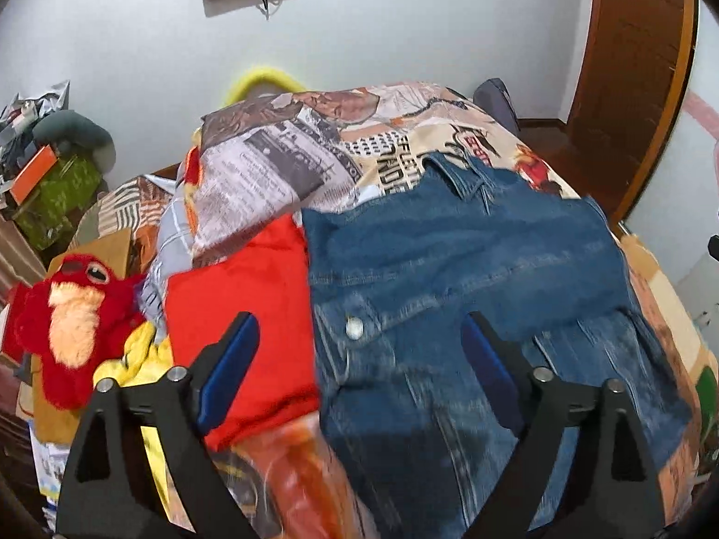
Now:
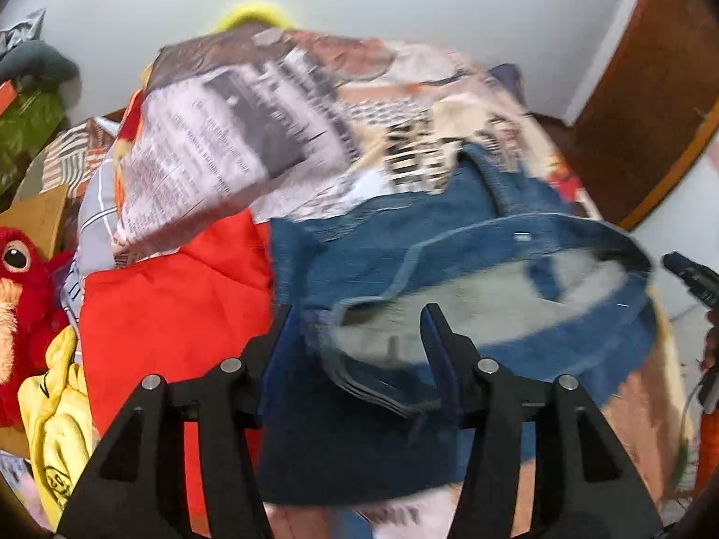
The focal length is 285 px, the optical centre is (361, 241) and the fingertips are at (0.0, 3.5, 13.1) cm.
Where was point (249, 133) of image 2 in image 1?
[282, 171]
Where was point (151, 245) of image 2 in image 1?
[219, 251]
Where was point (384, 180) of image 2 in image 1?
[379, 190]
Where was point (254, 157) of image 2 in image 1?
[288, 186]
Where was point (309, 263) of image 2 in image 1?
[328, 235]
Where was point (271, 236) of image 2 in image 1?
[304, 227]
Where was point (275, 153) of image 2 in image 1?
[302, 182]
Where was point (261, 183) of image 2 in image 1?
[295, 203]
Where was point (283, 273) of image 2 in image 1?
[312, 243]
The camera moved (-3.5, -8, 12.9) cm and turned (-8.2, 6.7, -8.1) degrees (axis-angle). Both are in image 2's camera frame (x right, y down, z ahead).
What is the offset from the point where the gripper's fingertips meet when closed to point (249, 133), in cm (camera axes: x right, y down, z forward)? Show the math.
Match in image 1: (282, 171)
Lens distortion: too large to triangulate
Depth by eye: about 28.9 cm
Right of the camera: about -12.6 cm
Down from the camera: about -12.2 cm
From the fingertips = (right, down, depth) - fingertips = (-12.6, -12.2, 28.9) - (0.0, 3.5, 13.1) = (-12.6, -15.7, 15.8) cm
Would the fingertips close on that exact spot? no
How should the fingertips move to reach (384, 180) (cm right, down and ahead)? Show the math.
Match in image 1: (379, 190)
Lens distortion: small
Without the rotation = (379, 190) rotated by (8.2, -6.7, 8.1) degrees = (356, 148)
Parallax in y = 148 - 180 = -32 px
Pixels from centre = 148 - 241 = -93 px
Depth = (focal length * move down - pixels from centre * move ahead) / parallax = (285 * (-8) - (-93) * 12.9) / (-32) = (-2280 - (-1199.7)) / (-32) = -1080.3 / (-32) = 33.8 cm
Right of the camera: about 2.8 cm
Down from the camera: about -7.4 cm
From the fingertips = (right, down, depth) - fingertips = (2.8, -7.4, 33.8) - (0.0, 3.5, 13.1) = (2.8, -10.9, 20.7) cm
Would the fingertips close on that exact spot? no
